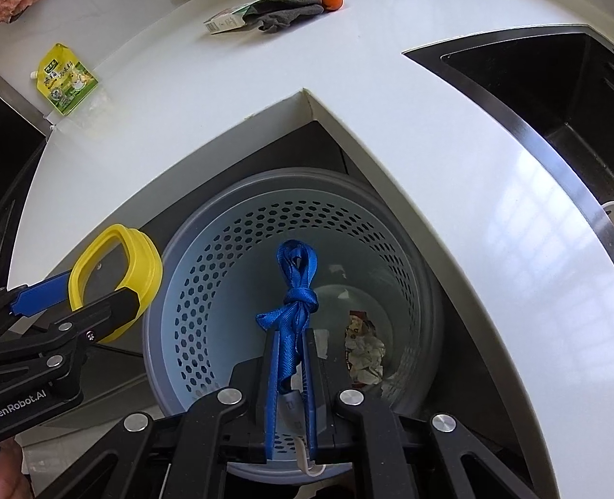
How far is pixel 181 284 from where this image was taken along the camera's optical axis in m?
0.291

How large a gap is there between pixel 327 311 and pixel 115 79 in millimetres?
632

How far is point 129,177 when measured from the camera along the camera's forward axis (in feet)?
0.787

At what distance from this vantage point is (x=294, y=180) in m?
0.261

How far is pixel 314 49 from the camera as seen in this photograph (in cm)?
24.5

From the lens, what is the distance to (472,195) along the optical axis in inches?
5.53

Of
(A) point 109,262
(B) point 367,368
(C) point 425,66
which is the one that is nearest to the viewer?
(C) point 425,66

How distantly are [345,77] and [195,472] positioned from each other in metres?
0.254

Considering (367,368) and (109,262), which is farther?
(367,368)

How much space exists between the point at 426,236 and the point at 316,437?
0.117 metres

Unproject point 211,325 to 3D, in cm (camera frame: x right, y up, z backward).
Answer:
(-11.5, -9.1, -33.4)

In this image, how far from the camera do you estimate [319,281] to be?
0.465 metres

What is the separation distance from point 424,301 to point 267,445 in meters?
0.153

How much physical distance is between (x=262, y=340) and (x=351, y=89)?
37.0 cm

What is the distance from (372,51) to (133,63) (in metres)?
0.526

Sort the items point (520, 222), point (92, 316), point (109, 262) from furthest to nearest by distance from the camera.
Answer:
point (109, 262), point (520, 222), point (92, 316)

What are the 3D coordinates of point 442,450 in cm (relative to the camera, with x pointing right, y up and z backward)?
(3.3, -4.7, -5.3)

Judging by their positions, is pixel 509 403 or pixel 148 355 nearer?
pixel 509 403

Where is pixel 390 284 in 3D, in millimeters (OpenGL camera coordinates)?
(96, -39, -328)

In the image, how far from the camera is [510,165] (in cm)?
14.1

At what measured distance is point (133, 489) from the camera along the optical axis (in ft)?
0.130

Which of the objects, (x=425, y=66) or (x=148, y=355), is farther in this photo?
(x=148, y=355)

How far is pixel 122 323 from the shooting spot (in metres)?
0.125
